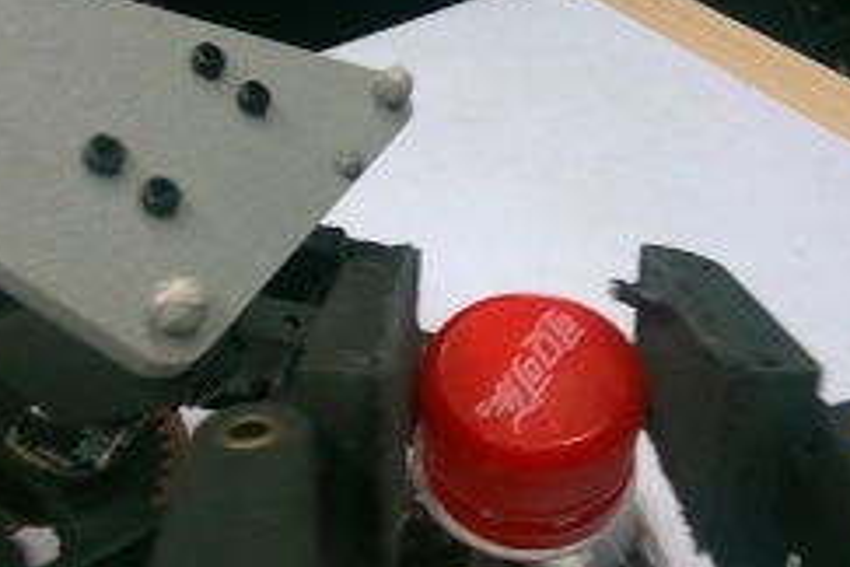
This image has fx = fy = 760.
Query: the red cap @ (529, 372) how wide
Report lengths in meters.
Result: Roughly 0.031 m
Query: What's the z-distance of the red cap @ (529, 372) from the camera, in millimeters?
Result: Roughly 110 mm
